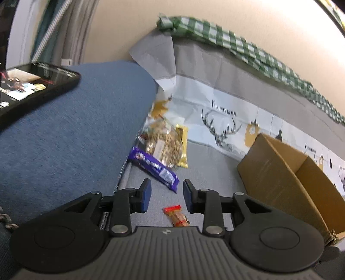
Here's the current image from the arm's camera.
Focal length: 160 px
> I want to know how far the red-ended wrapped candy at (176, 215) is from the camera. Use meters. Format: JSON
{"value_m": 0.235}
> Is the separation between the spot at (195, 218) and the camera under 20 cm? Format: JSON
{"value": false}
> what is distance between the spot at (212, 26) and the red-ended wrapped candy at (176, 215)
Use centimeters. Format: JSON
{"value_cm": 67.4}
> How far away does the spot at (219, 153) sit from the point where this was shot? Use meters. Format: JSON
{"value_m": 0.466}
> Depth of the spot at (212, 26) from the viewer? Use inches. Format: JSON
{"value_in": 20.0}
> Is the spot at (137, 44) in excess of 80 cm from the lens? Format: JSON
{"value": false}
